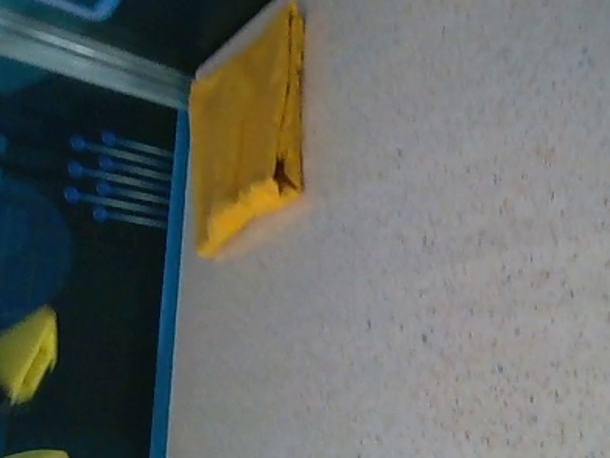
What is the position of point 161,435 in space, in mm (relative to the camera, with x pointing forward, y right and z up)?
(813, -188, -272)

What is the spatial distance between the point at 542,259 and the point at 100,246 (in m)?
0.660

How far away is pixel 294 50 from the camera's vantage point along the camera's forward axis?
64.4 cm

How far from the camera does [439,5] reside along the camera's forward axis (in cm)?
49.1

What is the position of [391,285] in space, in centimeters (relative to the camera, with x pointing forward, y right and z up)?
(47.7, 6.9, -4.5)

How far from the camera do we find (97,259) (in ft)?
2.833

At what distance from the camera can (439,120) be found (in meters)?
0.465

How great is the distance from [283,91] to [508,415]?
39.4cm

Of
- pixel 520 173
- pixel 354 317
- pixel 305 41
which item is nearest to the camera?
pixel 520 173

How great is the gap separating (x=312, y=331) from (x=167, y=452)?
33.2 cm

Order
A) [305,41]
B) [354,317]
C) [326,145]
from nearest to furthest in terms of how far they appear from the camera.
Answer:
1. [354,317]
2. [326,145]
3. [305,41]

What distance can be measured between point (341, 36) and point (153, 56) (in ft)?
1.323

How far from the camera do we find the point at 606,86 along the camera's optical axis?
350 mm

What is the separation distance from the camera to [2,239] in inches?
31.68

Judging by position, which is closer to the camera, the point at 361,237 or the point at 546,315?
the point at 546,315

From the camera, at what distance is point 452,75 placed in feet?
1.518

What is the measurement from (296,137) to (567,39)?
30.2 cm

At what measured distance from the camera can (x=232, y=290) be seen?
0.697 metres

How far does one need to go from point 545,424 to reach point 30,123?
29.93 inches

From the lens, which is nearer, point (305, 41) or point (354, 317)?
point (354, 317)

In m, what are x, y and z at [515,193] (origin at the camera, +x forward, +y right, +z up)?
(0.391, 0.139, 0.023)

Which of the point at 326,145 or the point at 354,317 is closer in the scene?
the point at 354,317

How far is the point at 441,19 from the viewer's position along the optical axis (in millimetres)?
486
